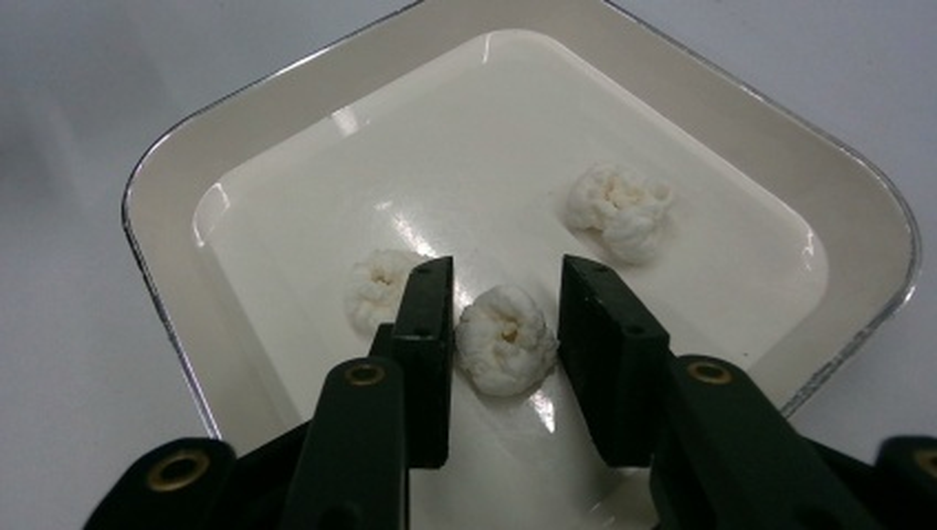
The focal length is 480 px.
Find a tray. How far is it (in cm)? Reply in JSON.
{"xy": [414, 144], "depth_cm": 14.8}
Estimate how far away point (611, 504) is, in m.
0.10
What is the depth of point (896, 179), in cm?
13.0
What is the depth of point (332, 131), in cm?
15.4
